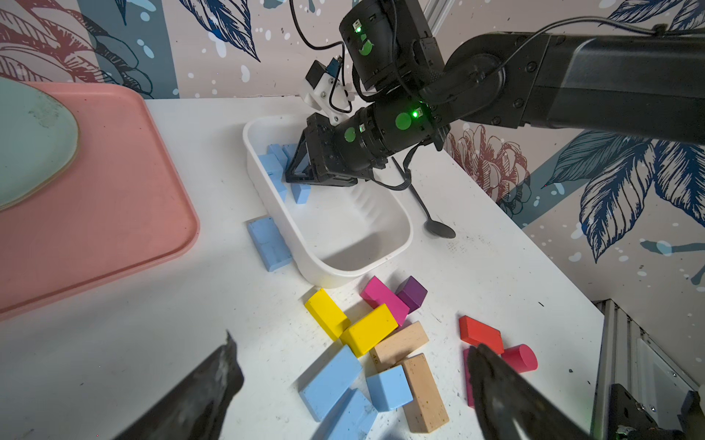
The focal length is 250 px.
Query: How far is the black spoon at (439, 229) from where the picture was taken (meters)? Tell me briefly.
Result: It's 0.437 m away.
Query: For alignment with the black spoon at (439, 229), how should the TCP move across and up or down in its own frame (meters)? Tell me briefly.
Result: Move 0.157 m to the right and 0.131 m down.
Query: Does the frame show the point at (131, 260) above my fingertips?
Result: Yes.
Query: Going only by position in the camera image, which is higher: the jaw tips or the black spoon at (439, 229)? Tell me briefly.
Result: In the camera image, the black spoon at (439, 229) appears higher than the jaw tips.
